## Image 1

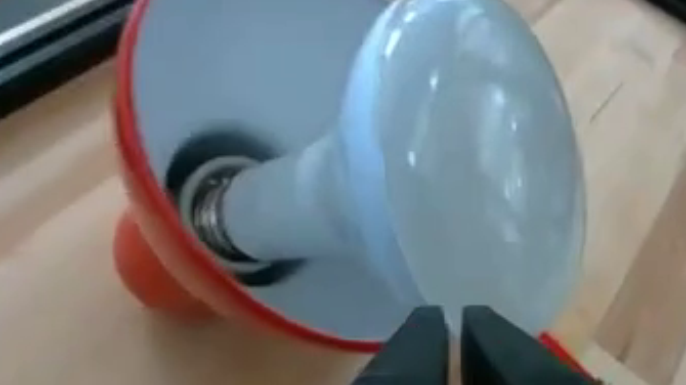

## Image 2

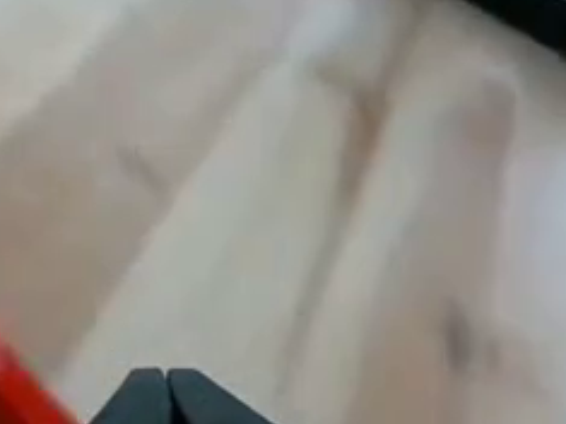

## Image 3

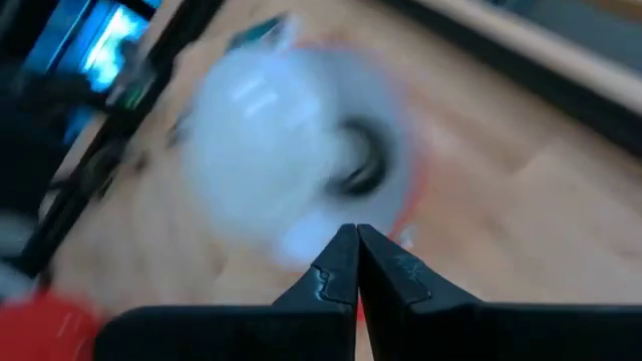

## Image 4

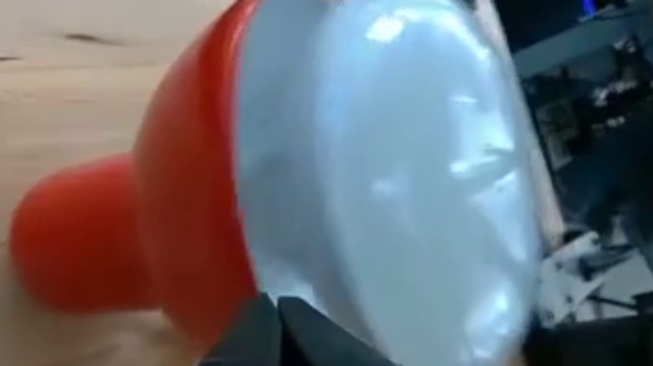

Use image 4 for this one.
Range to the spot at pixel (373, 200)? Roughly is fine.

It's about 12 centimeters away.

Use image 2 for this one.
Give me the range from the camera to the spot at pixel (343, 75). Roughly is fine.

The spot at pixel (343, 75) sits about 29 centimeters away.

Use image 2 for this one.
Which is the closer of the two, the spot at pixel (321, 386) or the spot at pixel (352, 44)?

The spot at pixel (321, 386), I think.

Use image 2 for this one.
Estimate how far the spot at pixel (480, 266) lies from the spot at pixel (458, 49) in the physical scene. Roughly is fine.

That's roughly 14 centimeters.

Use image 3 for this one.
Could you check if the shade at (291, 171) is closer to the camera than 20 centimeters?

no

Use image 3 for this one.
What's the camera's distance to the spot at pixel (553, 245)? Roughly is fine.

Somewhere near 21 centimeters.

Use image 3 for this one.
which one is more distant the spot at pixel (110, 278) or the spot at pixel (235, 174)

My answer is the spot at pixel (110, 278).

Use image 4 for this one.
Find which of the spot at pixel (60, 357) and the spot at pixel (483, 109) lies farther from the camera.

It would be the spot at pixel (60, 357).

